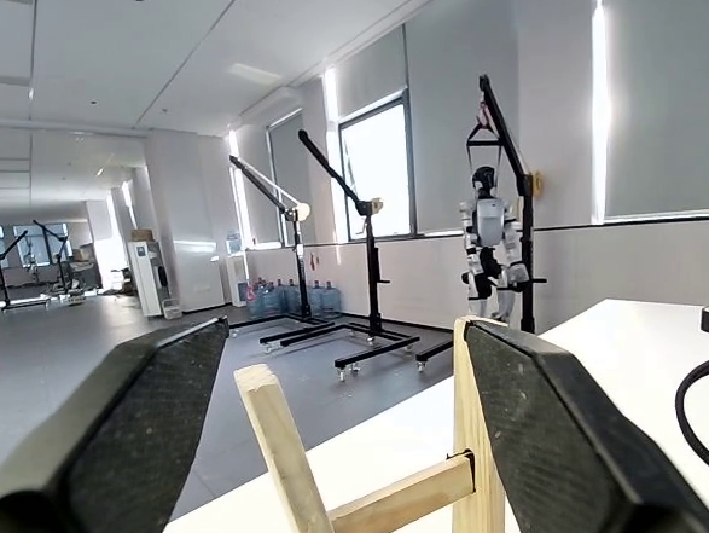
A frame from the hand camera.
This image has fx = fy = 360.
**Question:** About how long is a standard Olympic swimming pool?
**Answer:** A standard Olympic swimming pool is 50 metres long.

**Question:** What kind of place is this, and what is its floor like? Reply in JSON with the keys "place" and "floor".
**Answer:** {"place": "large indoor workspace or lab", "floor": "smooth and grey"}

**Question:** Is pixel [134, 435] less than 1 in out from the lens?
**Answer:** No.

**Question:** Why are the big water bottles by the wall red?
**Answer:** The big water bottles by the wall are blue, not red.

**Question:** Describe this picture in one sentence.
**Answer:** Two dark gripper fingers are around a light wooden frame near a white tabletop, in a large room with black hoist stands, blue water bottles and a humanoid robot hanging from one of the stands.

**Question:** Depth of the crossbar located at [390, 500] from the viewer?
**Answer:** 6.9 in.

**Question:** Where along the depth axis is pixel [538, 361], counting from the camera?
**Answer:** 2.6 in.

